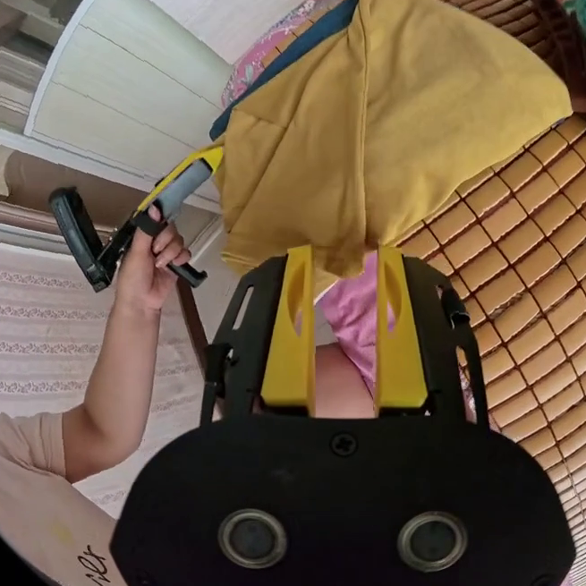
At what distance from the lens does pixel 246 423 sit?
0.057 meters

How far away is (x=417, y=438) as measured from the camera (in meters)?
0.046

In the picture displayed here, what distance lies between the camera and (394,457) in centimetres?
4.5

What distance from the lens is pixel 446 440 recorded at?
44mm

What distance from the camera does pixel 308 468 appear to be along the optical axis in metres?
0.047

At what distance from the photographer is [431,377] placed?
6.1 centimetres

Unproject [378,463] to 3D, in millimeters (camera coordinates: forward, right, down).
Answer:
(45, 16, 36)

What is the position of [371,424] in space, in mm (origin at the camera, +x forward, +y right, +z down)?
(51, 16, 30)

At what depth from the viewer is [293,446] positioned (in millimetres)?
51

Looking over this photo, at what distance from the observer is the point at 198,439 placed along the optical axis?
0.055m

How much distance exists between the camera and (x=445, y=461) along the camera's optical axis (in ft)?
0.134
